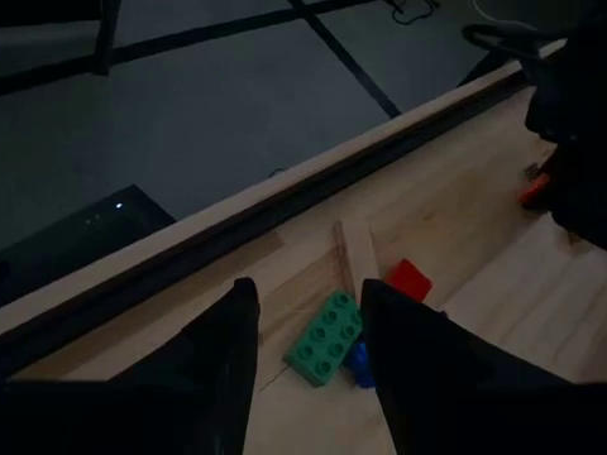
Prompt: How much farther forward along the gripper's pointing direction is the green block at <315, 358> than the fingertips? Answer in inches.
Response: 5.3 inches.

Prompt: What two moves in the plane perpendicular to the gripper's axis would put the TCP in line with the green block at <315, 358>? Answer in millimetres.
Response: 15 millimetres right / 119 millimetres down.

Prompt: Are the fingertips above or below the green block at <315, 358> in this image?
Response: Above.

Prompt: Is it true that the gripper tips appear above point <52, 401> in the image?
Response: Yes.

